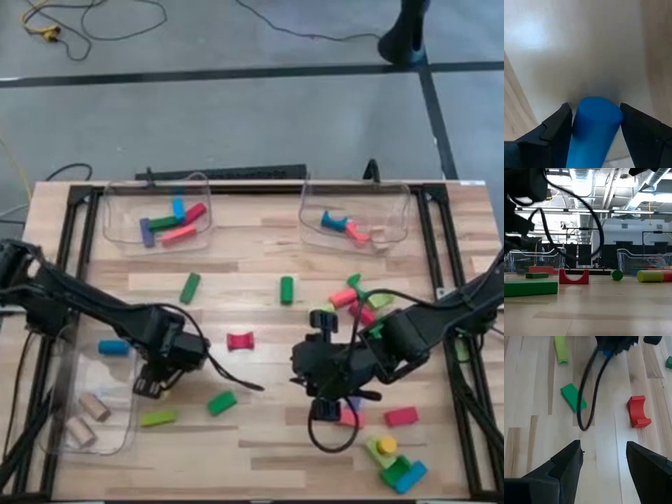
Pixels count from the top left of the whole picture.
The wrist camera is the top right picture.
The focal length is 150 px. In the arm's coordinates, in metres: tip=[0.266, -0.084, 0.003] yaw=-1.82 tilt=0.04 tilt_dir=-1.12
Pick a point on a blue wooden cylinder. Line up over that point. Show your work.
Blue wooden cylinder: at (593, 126)
Going straight down, the gripper lands at: (595, 111)
Offset right in the image ≈ -0.003 m
Offset up in the image ≈ 0.003 m
Image right, in the arm's axes = (cos(yaw), sin(yaw)) = (cos(-1.82), sin(-1.82)) = (-0.247, -0.969)
Image up, in the arm's axes = (-sin(yaw), cos(yaw)) = (0.969, -0.247)
Move = offset right · image right + offset up · image up = -0.003 · (-0.247, -0.969) + 0.003 · (0.969, -0.247) = (0.004, 0.002) m
New position = tip + move = (0.266, -0.084) + (0.004, 0.002) = (0.270, -0.082) m
Length of the move = √(0.004² + 0.002²) = 0.004 m
Lined up before the move (within 0.02 m)? 0.004 < 0.02, so yes
